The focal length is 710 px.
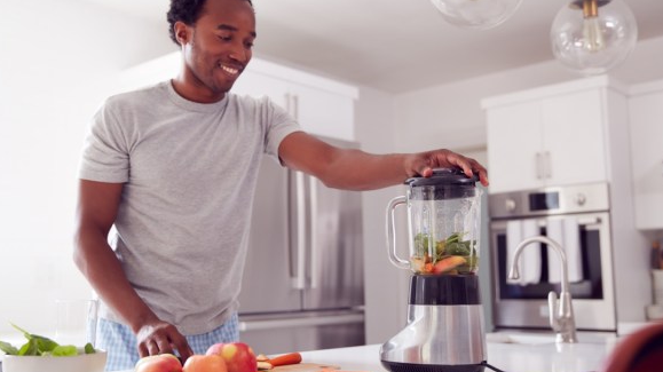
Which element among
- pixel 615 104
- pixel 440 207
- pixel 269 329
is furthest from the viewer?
pixel 615 104

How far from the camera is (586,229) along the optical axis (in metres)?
3.62

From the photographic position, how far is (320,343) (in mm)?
3369

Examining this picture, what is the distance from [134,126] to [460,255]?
826mm

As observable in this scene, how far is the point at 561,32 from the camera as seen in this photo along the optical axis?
7.03 feet

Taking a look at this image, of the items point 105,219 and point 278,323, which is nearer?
point 105,219

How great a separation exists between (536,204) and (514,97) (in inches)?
24.2

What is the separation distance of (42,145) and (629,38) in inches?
96.4

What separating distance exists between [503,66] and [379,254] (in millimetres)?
1496

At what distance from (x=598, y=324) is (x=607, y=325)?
0.15 ft

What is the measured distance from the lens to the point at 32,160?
10.4 ft

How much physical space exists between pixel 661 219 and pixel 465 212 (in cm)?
280

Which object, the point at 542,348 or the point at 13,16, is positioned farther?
the point at 13,16

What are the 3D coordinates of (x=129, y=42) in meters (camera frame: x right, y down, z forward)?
(-1.02, -0.72, 3.63)

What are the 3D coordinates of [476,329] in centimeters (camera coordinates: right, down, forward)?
(25, 24, 120)

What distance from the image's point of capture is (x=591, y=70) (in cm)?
218

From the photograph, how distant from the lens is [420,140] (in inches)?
199

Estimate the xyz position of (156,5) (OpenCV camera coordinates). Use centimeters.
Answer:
(-85, -88, 347)

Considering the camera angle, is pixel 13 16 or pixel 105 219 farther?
pixel 13 16

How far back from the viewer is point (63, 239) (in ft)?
10.6

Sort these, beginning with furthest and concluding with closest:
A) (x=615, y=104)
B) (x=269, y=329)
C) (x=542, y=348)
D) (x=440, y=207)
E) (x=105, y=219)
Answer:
(x=615, y=104) → (x=269, y=329) → (x=542, y=348) → (x=105, y=219) → (x=440, y=207)

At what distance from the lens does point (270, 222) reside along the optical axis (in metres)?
3.26

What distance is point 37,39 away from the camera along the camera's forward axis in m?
3.23
